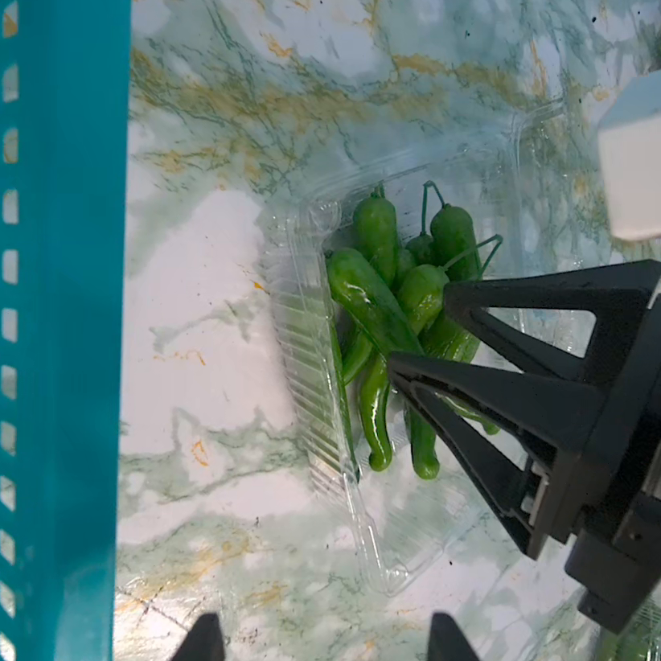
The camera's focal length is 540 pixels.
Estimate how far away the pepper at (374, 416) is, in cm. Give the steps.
Real span ≈ 5.9 cm
Opposite edges: (372, 358), (377, 470)
Apparent span = √((377 - 372)² + (470 - 358)²) = 112 px
Distance = focal length · real span / apparent span = 540 · 5.9 / 112 = 28.4 cm
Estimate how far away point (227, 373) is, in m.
0.240
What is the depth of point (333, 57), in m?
0.257
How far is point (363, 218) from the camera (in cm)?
26.2
